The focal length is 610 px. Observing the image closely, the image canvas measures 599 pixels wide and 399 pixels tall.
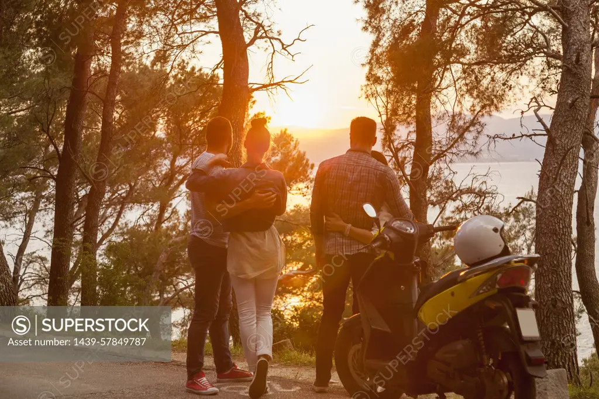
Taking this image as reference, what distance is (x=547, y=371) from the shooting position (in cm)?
471

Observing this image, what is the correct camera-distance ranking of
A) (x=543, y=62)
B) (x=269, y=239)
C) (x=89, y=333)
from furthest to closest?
(x=543, y=62), (x=89, y=333), (x=269, y=239)

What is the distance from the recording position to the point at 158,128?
21547 mm

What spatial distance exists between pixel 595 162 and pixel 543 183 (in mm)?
7236

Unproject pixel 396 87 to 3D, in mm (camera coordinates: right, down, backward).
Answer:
(1737, -1997, -10891)

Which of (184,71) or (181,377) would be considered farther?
(184,71)

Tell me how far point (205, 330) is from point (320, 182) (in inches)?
58.3

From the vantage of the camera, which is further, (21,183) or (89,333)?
(21,183)

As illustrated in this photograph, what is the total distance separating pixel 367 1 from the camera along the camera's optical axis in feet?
42.3

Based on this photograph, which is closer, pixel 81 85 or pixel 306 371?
pixel 306 371

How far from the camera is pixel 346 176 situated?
15.4ft

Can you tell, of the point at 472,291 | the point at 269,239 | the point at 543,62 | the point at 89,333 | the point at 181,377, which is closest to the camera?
the point at 472,291

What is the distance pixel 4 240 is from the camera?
24.6 metres

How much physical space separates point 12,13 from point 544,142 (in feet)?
30.1

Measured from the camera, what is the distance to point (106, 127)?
12500 millimetres

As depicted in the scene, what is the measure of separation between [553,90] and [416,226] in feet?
27.7

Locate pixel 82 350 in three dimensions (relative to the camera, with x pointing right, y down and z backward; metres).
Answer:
(-2.55, 1.77, -7.19)

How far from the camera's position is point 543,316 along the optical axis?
866 centimetres

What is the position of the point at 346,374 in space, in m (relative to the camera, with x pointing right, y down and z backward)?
(0.35, 1.30, -4.54)

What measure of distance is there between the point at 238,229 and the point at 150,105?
1291 centimetres

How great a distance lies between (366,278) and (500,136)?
8.45 m

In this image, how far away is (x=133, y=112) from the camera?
19109 mm

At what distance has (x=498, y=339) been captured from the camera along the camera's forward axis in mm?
3295
